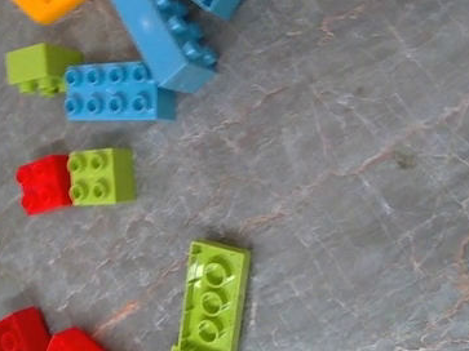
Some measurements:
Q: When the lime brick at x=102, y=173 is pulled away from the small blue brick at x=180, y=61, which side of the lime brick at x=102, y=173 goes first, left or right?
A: left
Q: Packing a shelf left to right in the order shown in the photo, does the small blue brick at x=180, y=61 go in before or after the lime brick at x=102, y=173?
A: after
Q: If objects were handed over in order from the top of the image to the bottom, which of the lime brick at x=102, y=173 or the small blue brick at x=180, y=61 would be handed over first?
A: the small blue brick
